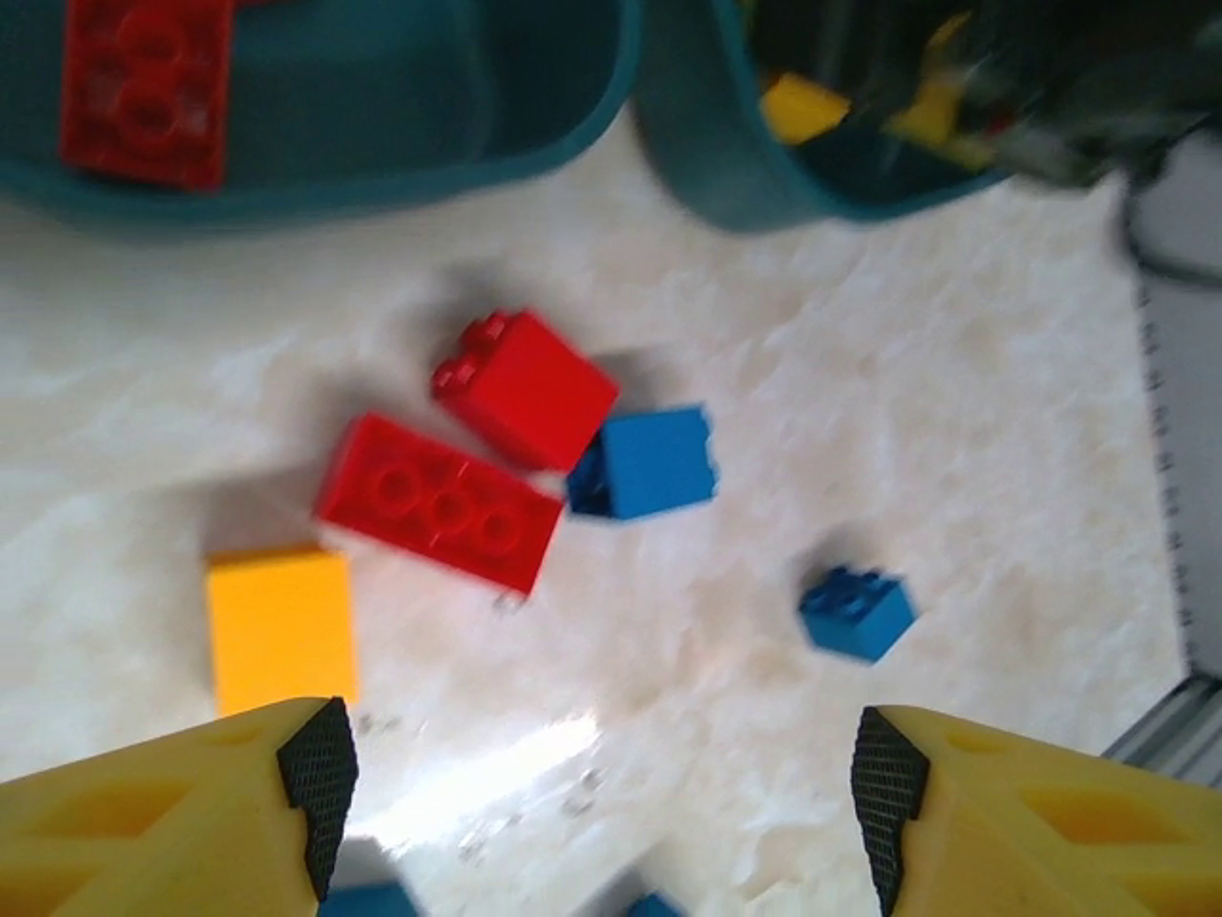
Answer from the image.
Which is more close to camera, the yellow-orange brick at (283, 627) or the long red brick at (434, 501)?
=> The yellow-orange brick is closer.
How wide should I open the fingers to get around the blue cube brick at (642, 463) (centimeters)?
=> Around 4.4 centimeters across.
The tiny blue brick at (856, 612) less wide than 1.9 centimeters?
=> No
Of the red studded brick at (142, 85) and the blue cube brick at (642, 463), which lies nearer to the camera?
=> The closer one is the red studded brick.
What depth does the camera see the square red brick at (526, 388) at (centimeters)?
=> It's roughly 21.0 centimeters from the lens.
